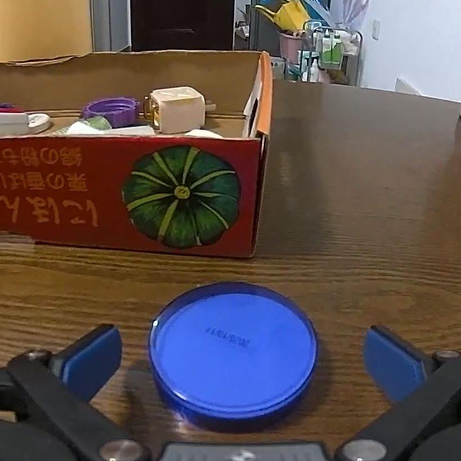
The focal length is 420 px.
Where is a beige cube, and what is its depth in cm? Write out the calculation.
Position in the image: (177, 108)
Endpoints: (151, 113), (205, 107)
Apparent size = √((205 - 151)² + (113 - 107)²) = 54 px
Physical size ≈ 4.9 cm
Distance = focal length × physical size / apparent size = 420 × 4.9 / 54 = 38.1 cm
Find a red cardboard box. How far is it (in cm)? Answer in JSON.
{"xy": [49, 197], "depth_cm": 20.4}
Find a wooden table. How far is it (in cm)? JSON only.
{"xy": [439, 253], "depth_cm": 23.7}
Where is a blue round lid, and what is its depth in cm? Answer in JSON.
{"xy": [236, 350], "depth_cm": 15.6}
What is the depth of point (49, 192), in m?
0.20
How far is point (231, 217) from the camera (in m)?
0.21
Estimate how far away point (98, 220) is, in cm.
21.2
